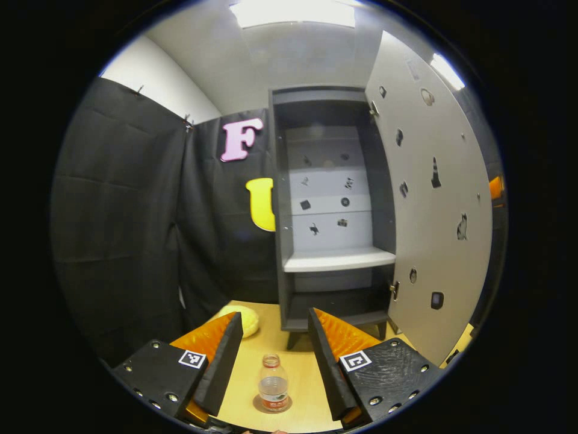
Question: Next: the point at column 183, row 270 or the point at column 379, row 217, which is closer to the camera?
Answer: The point at column 379, row 217

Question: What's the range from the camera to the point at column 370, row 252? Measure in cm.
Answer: 59.0 cm

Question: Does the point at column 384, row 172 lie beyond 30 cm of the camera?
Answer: Yes

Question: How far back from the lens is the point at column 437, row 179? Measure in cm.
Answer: 26.6 cm

